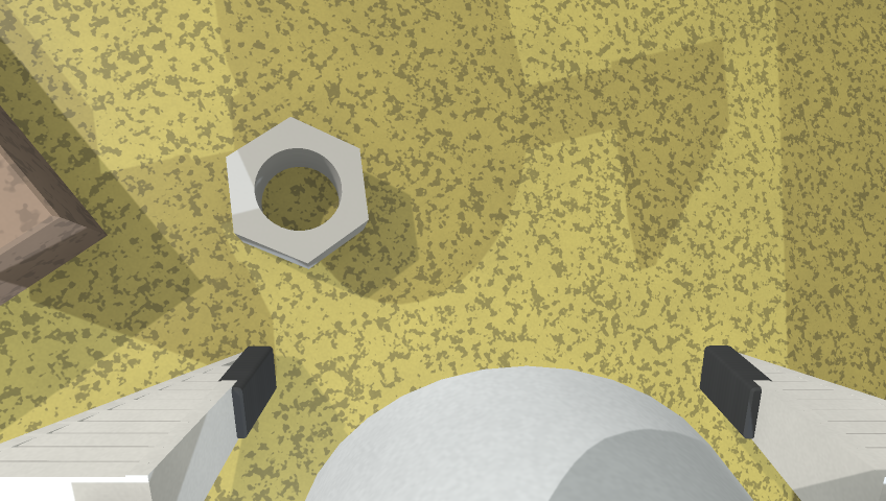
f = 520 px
distance from fingertips to the nut? Roughly is fine. Tell me briefly.
7 cm in a straight line.

How far does the hand need to go straight ahead to be even with the surface at (841,290)? Roughly is fine. Tell me briefly.
Roughly 5 cm ahead of the tips.

Before grasping the surface at (157,85), what lateral and vertical alignment move is needed? Roughly is fine. Tell me briefly.
It needs 9 cm left and 7 cm up.

Compute the up-down displacement of the surface at (437,196) from the gripper's pointing axis in the end effector's frame. Roughly is fine. Tell me briefly.
The surface at (437,196) is 4 cm up.

alignment move for the surface at (841,290)? Roughly is fine. Tell me briefly.
13 cm right and 0 cm up, roughly.

How far is it, along the gripper's heading, from the fingertips to the surface at (437,196)? Roughly is fine. Tell me briefly.
3 cm from the fingertips.

